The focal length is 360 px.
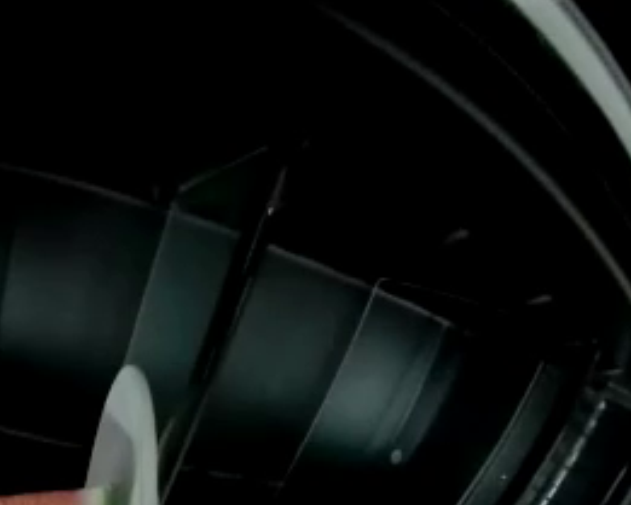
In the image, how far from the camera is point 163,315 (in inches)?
13.05

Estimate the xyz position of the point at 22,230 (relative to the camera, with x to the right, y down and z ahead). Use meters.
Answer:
(-0.256, -0.037, 0.267)

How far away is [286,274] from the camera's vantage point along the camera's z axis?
1.281 feet

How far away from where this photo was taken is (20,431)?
26.0 cm

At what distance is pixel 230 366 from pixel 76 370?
16.5 centimetres

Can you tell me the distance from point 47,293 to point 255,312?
0.21 m

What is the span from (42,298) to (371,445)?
0.45 metres

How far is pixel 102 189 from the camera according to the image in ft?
1.00

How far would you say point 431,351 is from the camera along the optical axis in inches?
20.21

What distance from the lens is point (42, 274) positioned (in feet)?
0.91

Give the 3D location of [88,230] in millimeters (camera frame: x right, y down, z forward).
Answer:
(-203, -31, 300)

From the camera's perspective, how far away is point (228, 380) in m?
0.37

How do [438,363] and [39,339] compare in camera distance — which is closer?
[39,339]

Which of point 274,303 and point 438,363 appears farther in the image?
point 438,363

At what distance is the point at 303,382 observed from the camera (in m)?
0.41

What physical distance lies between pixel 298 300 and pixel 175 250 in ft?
0.46
